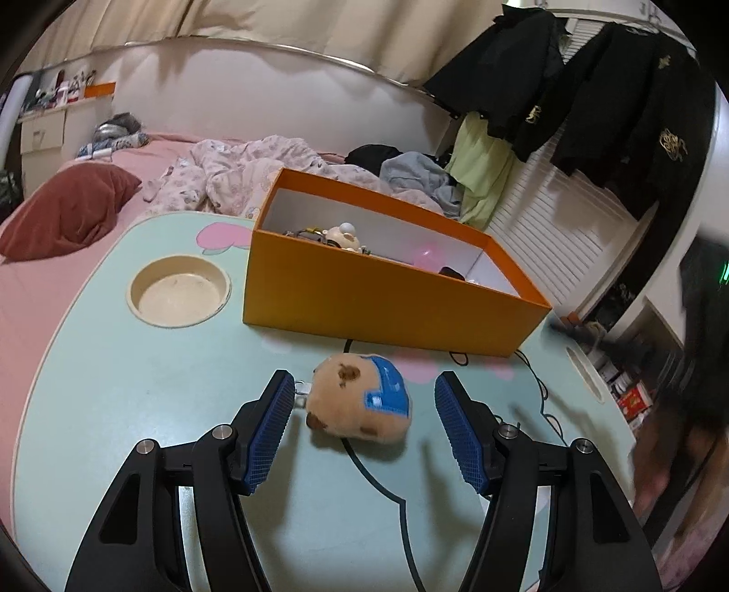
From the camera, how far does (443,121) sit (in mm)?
1273

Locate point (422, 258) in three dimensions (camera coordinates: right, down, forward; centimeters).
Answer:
(6.6, -5.1, 30.1)

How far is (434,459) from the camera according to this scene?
0.140 m

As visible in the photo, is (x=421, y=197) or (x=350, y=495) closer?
(x=350, y=495)

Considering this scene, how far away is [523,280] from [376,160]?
1.205 m

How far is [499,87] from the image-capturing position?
680mm

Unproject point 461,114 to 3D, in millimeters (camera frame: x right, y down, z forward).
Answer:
(467, -898, 1037)

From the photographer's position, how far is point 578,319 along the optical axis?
64.7 cm

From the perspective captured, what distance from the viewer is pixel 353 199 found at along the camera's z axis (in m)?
0.243

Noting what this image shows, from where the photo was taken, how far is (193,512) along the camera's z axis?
0.077m

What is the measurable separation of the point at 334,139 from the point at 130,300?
4.628ft

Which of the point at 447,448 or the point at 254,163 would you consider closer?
the point at 447,448

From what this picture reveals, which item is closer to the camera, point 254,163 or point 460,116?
point 254,163

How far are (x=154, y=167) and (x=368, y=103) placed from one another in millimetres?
1041

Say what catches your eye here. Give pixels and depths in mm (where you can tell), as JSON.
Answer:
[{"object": "orange box", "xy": [387, 305], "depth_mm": 168}, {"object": "pink ball", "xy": [428, 255], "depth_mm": 300}, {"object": "red pillow", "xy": [69, 214]}, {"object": "tan plush bear", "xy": [360, 401], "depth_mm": 121}, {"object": "mint table", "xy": [137, 387], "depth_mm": 106}]

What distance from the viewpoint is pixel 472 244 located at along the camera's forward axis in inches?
11.71

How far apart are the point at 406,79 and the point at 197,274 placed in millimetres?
1424

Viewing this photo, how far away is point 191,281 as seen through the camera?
0.616 feet
